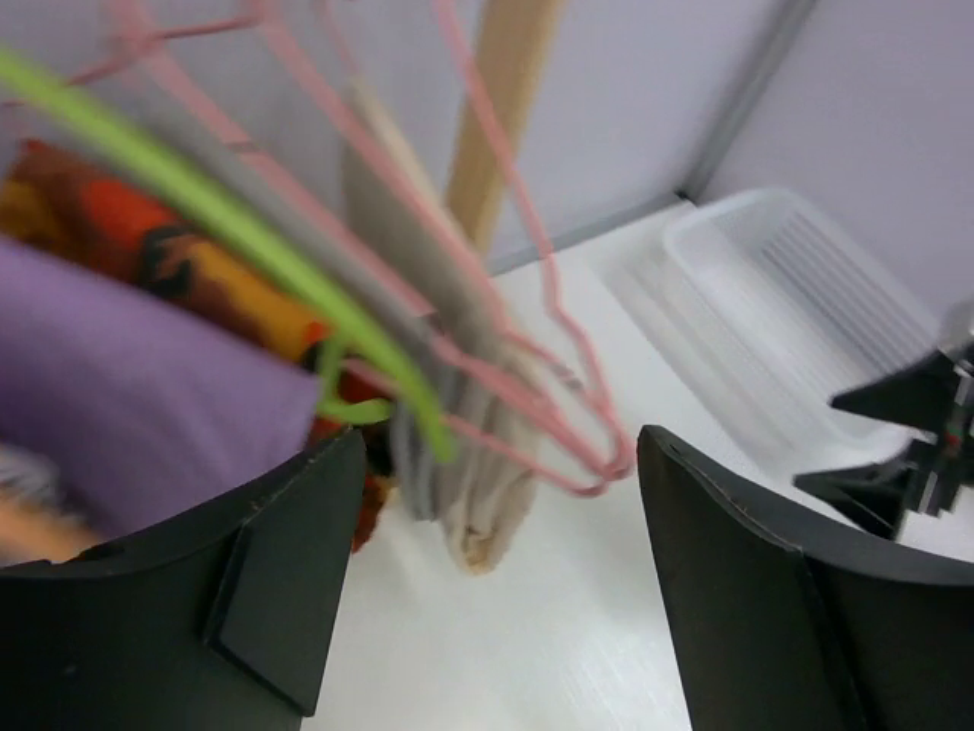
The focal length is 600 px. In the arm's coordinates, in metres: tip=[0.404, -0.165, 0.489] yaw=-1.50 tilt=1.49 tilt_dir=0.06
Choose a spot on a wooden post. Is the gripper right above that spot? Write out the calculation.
Wooden post: pixel (519, 29)
Where the gripper would land: (419, 686)
Error right in the image ≈ 0.015 m
Error up in the image ≈ 0.285 m
Image right, in the arm's axes = (cos(yaw), sin(yaw)) = (cos(-1.50), sin(-1.50)) = (0.071, -0.997)
Image up, in the arm's axes = (-sin(yaw), cos(yaw)) = (0.997, 0.071)
Move = error right * image right + error up * image up = 0.015 * (0.071, -0.997) + 0.285 * (0.997, 0.071) = (0.285, 0.005) m
New position = tip + move = (0.404, -0.165) + (0.285, 0.005) = (0.689, -0.160) m
Length of the move = sqrt(0.285^2 + 0.005^2) = 0.285 m
Lined up (within 0.02 m)? 0.285 >= 0.02, so no
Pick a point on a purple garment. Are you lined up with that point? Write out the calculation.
Purple garment: pixel (157, 411)
Where the gripper would land: (419, 686)
Error right in the image ≈ -0.137 m
Error up in the image ≈ 0.063 m
Image right, in the arm's axes = (cos(yaw), sin(yaw)) = (cos(-1.50), sin(-1.50)) = (0.071, -0.997)
Image up, in the arm's axes = (-sin(yaw), cos(yaw)) = (0.997, 0.071)
Move = error right * image right + error up * image up = -0.137 * (0.071, -0.997) + 0.063 * (0.997, 0.071) = (0.053, 0.141) m
New position = tip + move = (0.404, -0.165) + (0.053, 0.141) = (0.457, -0.024) m
Length of the move = sqrt(0.053^2 + 0.141^2) = 0.151 m
Lined up (within 0.02 m)? 0.151 >= 0.02, so no
